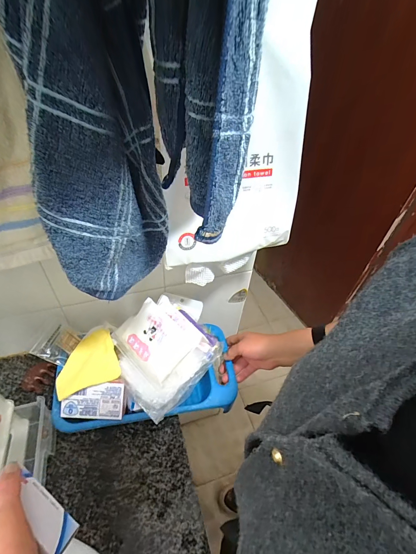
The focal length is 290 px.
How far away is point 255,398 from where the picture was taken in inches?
48.26

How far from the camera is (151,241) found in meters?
0.338

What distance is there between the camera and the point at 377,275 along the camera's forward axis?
27.3 centimetres

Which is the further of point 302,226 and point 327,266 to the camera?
point 327,266

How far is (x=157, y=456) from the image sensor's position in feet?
1.651

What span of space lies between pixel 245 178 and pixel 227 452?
1129mm

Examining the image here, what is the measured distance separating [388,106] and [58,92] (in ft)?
2.574

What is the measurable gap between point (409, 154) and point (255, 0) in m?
0.902

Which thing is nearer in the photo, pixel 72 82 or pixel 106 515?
pixel 72 82

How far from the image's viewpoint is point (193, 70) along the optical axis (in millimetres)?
192

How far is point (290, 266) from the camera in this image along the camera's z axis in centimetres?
141.2

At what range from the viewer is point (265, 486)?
24.7 cm

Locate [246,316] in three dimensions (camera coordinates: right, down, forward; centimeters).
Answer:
(21.5, 21.9, 165.5)

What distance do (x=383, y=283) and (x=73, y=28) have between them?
29.7 centimetres

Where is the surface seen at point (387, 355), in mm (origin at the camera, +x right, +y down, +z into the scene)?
(127, 55, 209)

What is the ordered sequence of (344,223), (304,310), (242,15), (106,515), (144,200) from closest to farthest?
(242,15) < (144,200) < (106,515) < (344,223) < (304,310)

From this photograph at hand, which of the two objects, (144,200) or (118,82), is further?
(144,200)

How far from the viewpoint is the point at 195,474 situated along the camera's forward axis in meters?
1.122

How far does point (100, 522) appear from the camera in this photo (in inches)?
17.37

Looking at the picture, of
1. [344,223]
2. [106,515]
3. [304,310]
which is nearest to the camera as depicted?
[106,515]

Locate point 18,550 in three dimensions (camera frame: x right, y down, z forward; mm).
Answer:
(-167, 241, 259)

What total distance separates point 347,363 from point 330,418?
6.2cm

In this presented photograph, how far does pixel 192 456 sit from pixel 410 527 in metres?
1.193
